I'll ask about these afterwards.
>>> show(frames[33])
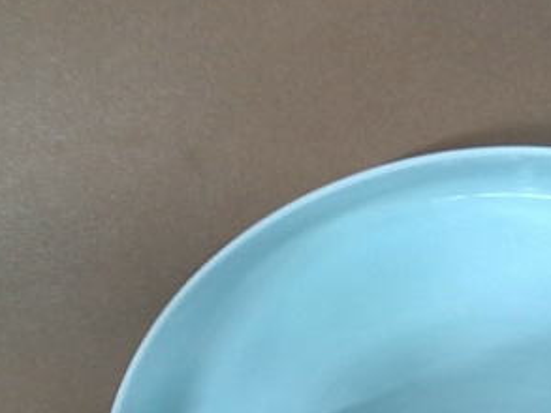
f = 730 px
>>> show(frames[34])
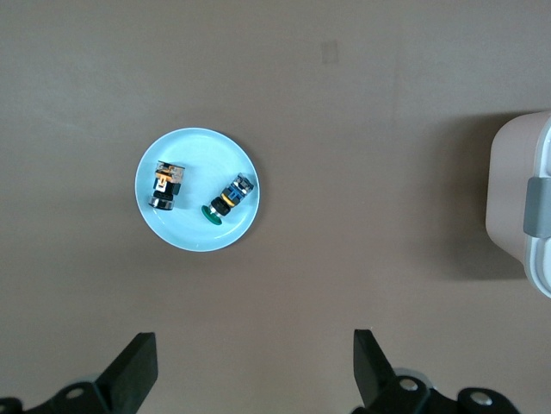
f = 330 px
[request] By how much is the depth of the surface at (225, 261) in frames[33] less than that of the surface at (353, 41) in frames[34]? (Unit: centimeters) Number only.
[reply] 30.1
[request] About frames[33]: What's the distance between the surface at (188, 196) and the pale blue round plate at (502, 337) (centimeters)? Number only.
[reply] 7.8
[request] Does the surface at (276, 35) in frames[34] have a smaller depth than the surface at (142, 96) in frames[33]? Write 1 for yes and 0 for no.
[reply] 0
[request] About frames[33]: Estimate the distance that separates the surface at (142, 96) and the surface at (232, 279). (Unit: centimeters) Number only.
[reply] 4.5
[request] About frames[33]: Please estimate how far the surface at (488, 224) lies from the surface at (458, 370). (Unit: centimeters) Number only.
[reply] 3.6
